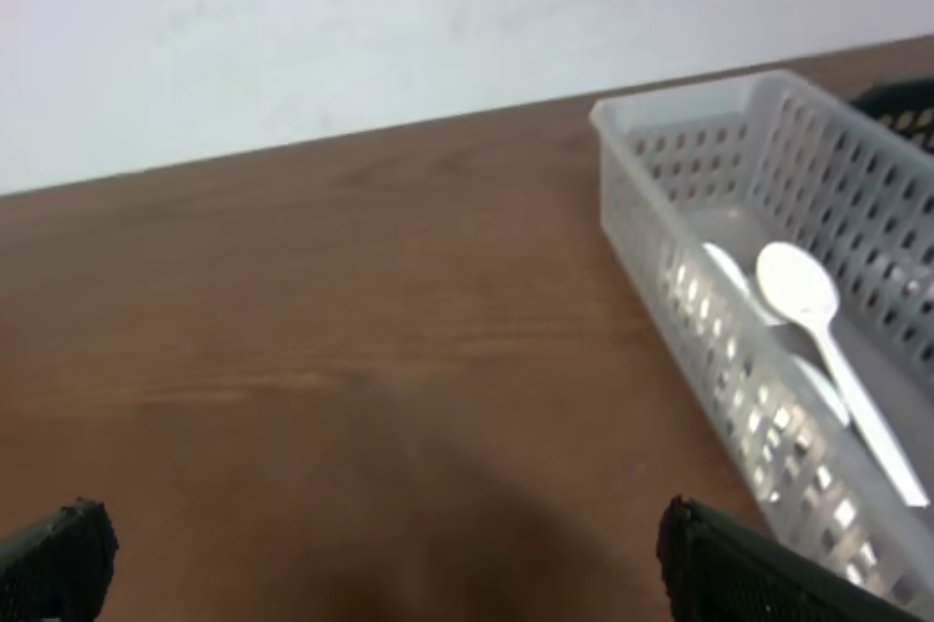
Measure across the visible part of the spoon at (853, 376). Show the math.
Physical span ≈ 14.7 cm
Opposite edges: (769, 244), (915, 472)
Span in the image = √((915 − 769)² + (472 − 244)²) = 271 px
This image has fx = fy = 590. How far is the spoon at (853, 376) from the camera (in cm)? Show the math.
Depth = focal length × physical span ÷ span in the image = 590 × 14.7 ÷ 271 = 32.0 cm
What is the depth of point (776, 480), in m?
0.237
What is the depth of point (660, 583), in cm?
24.6
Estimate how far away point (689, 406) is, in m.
0.307
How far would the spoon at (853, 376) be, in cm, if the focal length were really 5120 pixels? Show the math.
Depth = focal length × physical span ÷ span in the image = 5120 × 14.7 ÷ 271 = 277.7 cm
